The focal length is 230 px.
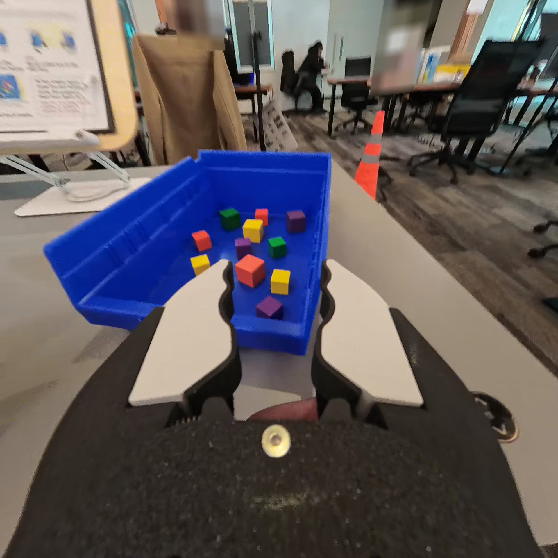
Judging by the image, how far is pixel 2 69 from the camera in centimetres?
33.7

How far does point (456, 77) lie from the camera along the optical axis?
2.131 meters

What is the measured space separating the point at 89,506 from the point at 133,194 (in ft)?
0.932

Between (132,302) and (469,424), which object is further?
(132,302)

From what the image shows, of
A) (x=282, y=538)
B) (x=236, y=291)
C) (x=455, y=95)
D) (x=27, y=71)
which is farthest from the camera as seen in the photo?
(x=455, y=95)

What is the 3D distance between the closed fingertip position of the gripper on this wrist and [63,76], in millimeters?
476

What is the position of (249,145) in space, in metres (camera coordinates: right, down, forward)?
(-0.451, -2.048, 3.583)

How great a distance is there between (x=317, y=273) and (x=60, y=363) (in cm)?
25.2

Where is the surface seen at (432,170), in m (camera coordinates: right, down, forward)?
(1.717, -1.215, 2.626)

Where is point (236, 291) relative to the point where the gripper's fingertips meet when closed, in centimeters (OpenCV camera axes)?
(-5.0, 2.5, 13.8)

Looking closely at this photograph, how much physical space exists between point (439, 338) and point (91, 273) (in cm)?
33.3

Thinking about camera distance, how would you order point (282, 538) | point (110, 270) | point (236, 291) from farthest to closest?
point (236, 291)
point (110, 270)
point (282, 538)

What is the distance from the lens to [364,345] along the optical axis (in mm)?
76

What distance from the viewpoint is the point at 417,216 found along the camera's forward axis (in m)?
1.869

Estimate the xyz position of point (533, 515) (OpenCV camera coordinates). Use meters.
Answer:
(0.150, 0.139, 0.138)

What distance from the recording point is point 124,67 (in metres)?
0.354

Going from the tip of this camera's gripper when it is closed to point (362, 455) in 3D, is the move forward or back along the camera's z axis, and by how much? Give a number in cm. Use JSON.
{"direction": "back", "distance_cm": 9.6}

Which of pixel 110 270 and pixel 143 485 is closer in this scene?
pixel 143 485

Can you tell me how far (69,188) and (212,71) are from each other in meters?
1.386

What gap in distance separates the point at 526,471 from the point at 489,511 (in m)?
0.184

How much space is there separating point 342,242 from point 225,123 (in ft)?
5.135

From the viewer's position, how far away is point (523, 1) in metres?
4.033

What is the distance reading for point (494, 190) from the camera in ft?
7.181

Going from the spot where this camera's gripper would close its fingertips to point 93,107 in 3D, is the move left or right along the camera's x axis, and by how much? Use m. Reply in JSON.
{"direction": "left", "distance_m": 0.283}

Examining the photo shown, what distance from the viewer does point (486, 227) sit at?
172.8 cm

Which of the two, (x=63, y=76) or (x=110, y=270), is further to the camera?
(x=63, y=76)

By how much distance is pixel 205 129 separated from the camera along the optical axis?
1.616 m
